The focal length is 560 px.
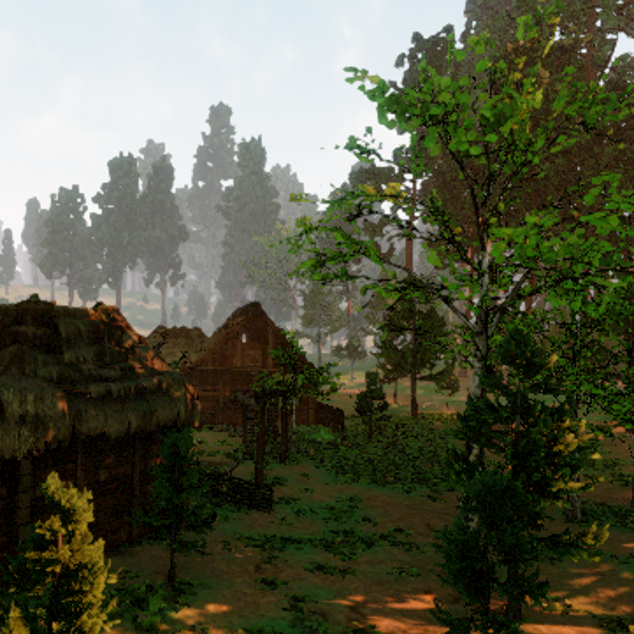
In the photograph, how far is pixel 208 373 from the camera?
3561cm

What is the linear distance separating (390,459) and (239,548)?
40.9 ft

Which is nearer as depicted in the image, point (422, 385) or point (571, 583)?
point (571, 583)

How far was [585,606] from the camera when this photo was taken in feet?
44.3

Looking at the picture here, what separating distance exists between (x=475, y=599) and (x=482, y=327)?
31.4 ft

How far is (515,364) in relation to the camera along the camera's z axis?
12838 millimetres

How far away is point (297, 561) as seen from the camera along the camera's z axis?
1508 cm

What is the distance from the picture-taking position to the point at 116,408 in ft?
44.5

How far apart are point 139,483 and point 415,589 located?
25.1 ft

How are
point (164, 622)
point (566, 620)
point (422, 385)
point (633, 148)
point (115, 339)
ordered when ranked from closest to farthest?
1. point (164, 622)
2. point (566, 620)
3. point (115, 339)
4. point (633, 148)
5. point (422, 385)

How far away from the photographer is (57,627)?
23.1 feet

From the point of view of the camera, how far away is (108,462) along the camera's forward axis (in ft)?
45.4

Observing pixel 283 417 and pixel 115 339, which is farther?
pixel 283 417

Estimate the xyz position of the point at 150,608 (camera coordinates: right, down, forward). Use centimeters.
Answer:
(-337, 589, 1058)

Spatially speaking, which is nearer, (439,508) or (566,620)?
(566,620)

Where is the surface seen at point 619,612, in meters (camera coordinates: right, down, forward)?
(6.56, 6.63, 13.34)

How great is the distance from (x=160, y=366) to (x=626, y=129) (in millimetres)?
44739

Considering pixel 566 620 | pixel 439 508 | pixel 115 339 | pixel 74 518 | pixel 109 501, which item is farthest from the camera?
pixel 439 508

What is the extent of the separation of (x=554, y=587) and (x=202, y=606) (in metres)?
8.53

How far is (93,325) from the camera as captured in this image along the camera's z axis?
1469 centimetres

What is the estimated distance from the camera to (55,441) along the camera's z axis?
1168 centimetres

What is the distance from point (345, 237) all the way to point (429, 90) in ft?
19.7

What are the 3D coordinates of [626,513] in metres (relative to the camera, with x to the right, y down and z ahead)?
(10.00, 6.64, 20.13)
